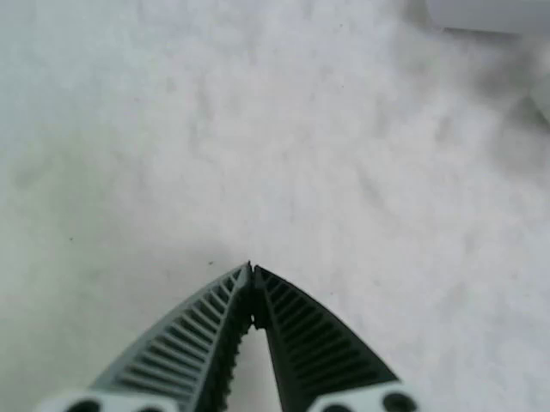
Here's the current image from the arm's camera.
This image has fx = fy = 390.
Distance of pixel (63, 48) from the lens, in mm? 148 mm
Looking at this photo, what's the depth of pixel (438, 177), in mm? 122 mm
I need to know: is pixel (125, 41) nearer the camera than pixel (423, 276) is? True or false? False
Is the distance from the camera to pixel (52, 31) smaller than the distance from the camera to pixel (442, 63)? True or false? False
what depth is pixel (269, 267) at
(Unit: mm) 126 mm
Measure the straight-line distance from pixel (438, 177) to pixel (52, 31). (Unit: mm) 149 mm
